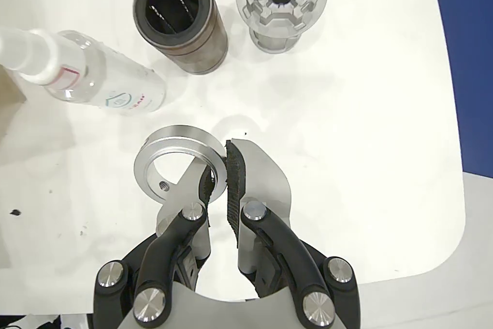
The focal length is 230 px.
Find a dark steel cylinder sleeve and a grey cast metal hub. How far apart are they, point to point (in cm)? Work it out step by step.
Dark steel cylinder sleeve: at (187, 31), depth ≈ 13.6 cm
Grey cast metal hub: at (280, 3), depth ≈ 14.7 cm
Difference across the image ≈ 6.2 cm
Depth difference = 14.7 - 13.6 = 1.1 cm
Distance = √(difference across the image² + depth difference²) = √(6.2² + 1.1²) = 6.3 cm
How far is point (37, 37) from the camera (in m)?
0.10
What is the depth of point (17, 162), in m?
0.23
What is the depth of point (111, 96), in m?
0.14
